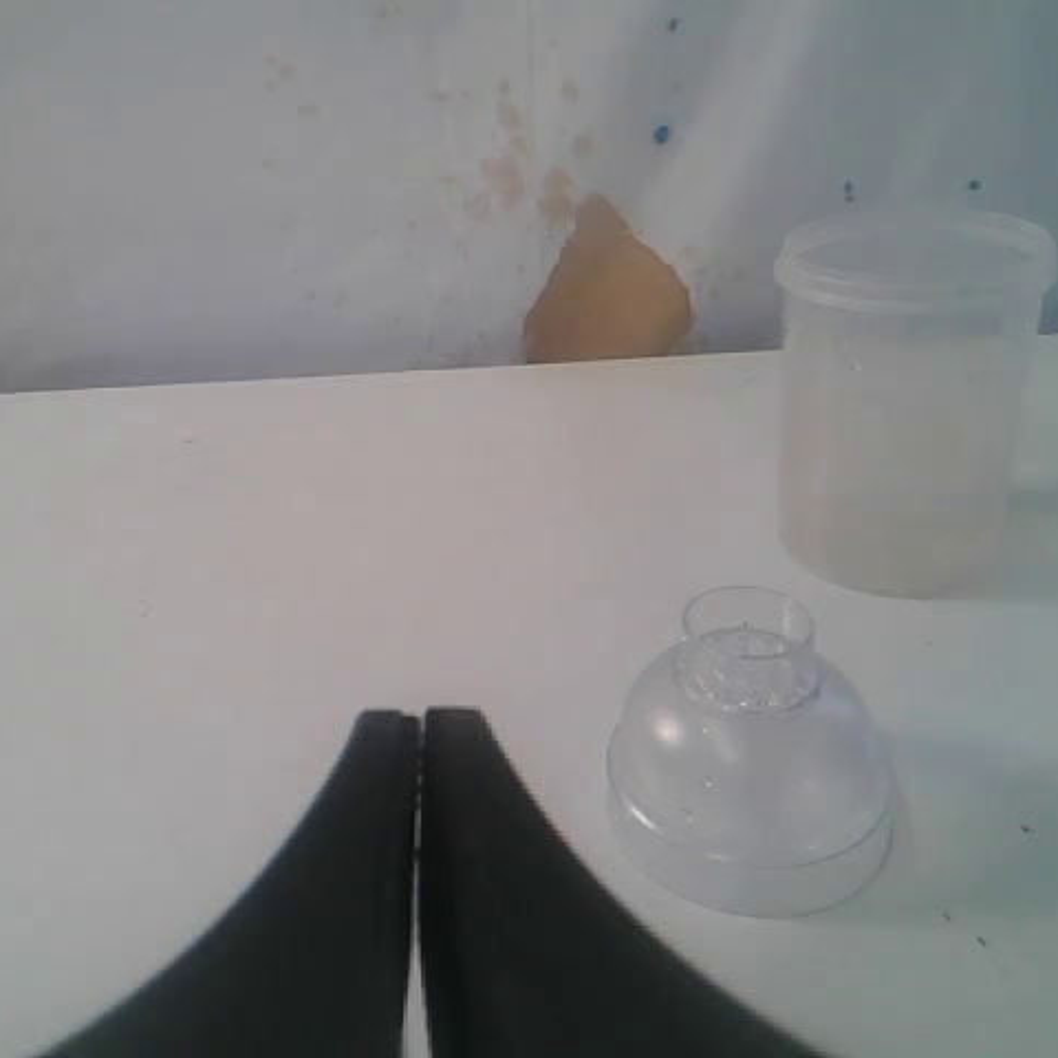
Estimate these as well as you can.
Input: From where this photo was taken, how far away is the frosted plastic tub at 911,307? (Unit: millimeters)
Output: 398 millimeters
